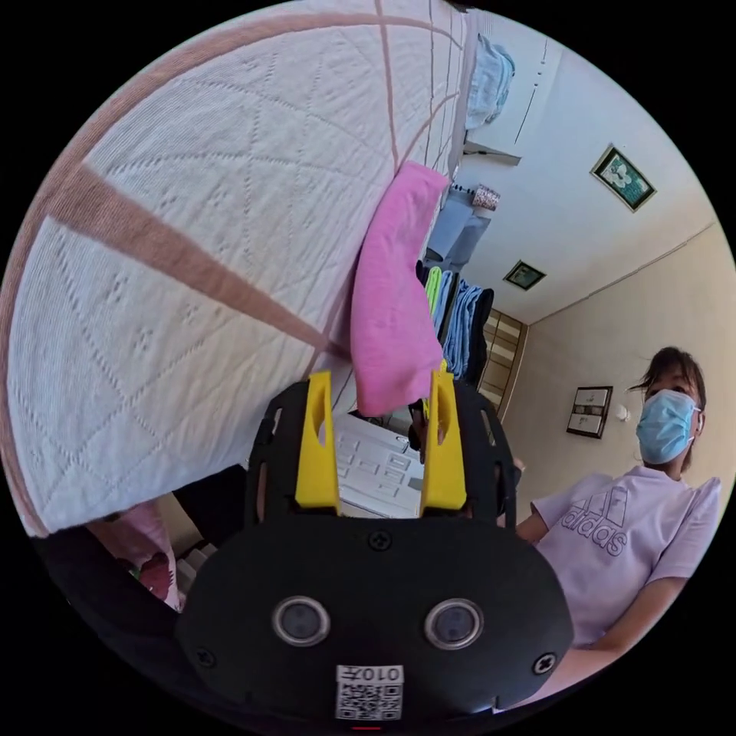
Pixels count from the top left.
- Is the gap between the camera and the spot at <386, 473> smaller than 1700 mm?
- No
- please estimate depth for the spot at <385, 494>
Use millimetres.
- Approximately 2379 mm
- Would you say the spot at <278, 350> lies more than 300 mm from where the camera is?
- No
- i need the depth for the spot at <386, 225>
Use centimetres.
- Approximately 15.2 cm
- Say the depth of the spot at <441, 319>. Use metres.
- Approximately 0.692 m
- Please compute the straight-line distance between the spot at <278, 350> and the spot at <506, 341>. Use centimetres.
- Approximately 442.3 cm
